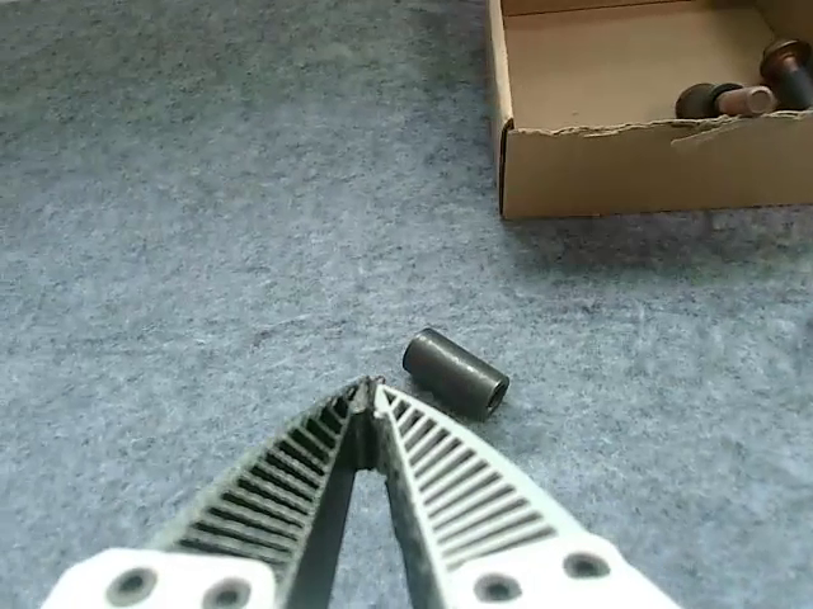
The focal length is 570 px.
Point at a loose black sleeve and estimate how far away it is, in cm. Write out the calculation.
Location: (456, 374)
Endpoints: (407, 347), (498, 405)
Size in the image = sqrt((498 - 407)^2 + (405 - 347)^2) = 108 px
Physical size ≈ 3.7 cm
Depth = focal length * physical size / size in the image = 570 * 3.7 / 108 = 19.5 cm
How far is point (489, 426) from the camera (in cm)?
19.6
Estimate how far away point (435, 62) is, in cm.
31.4
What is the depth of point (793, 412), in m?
0.187
